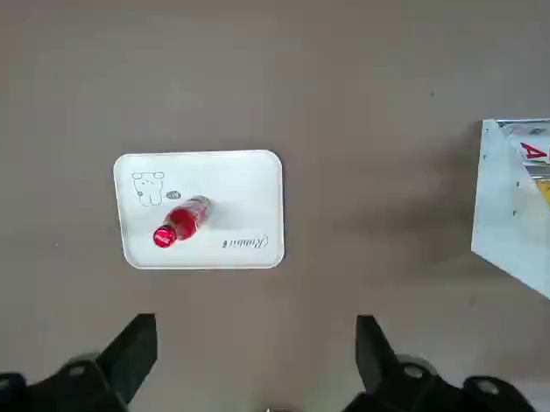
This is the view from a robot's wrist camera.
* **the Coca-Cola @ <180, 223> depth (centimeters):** 49.6
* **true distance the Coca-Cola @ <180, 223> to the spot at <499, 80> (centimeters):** 56.8
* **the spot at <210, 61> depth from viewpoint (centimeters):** 58.1
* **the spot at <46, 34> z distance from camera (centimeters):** 58.6
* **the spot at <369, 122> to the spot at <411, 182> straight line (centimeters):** 13.1
